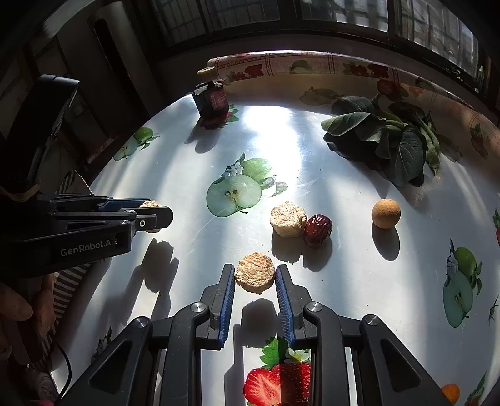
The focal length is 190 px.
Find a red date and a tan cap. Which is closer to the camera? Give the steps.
Red date: pixel (318, 226), depth ~ 14.2 cm
Tan cap: pixel (209, 73), depth ~ 24.2 cm
Depths: 14.2 < 24.2
Closer: red date
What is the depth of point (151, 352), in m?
0.06
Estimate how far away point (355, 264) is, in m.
0.14
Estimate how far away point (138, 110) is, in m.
1.35
